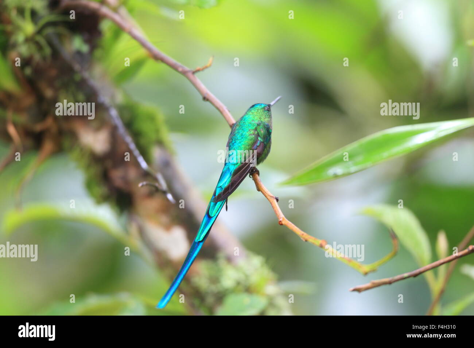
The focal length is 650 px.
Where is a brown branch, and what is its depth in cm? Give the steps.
Location: (114, 119)
Opposite edges: (50, 33), (174, 202)
Span in the image = √((174 - 50)² + (202 - 33)²) = 210 px
Real span ≈ 17.6 cm
Distance from the camera = focal length · real span / span in the image = 650 · 17.6 / 210 = 54.5 cm
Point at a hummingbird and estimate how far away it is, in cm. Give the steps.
Location: (232, 176)
Opposite edges: (163, 307), (279, 96)
Span in the image = √((279 - 163)² + (307 - 96)²) = 241 px
Real span ≈ 17.5 cm
Distance from the camera = focal length · real span / span in the image = 650 · 17.5 / 241 = 47.2 cm
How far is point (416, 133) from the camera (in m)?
0.475
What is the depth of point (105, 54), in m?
0.590
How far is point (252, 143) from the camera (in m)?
0.483
